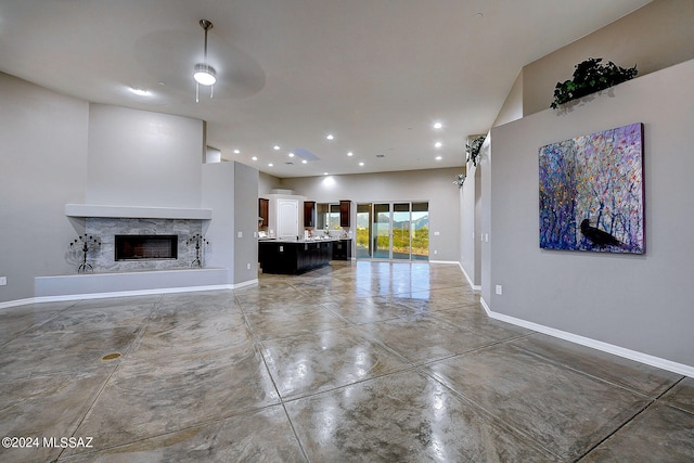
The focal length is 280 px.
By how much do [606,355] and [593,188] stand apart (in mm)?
1772

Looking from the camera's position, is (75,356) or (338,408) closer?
(338,408)

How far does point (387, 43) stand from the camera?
11.8 feet

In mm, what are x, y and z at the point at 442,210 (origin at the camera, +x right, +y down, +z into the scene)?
(3679, -790, 10820)

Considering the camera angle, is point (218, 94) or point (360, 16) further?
point (218, 94)

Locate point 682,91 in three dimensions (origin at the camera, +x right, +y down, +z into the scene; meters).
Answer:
(3.06, -1.27, 2.57)

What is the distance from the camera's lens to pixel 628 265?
2.88 m

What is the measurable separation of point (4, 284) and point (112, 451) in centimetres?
494

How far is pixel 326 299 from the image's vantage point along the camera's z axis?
519cm

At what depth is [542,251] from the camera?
3600 millimetres

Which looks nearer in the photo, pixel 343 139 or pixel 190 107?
pixel 190 107

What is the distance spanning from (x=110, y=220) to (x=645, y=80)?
8247 millimetres

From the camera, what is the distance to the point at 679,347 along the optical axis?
2.59m

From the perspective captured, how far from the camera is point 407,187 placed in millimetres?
11328

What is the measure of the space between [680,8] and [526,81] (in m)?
1.48

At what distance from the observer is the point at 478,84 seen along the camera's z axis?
4605 mm

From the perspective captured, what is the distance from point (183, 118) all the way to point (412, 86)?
4833 mm

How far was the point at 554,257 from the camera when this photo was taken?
3482mm

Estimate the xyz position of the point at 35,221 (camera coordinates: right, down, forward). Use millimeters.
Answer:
(-5217, -163, 4723)

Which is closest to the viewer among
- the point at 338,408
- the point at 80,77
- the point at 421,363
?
the point at 338,408

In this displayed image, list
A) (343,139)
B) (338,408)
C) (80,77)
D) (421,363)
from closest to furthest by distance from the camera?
(338,408)
(421,363)
(80,77)
(343,139)

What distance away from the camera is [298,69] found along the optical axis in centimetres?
422

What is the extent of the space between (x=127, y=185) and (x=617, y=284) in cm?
790
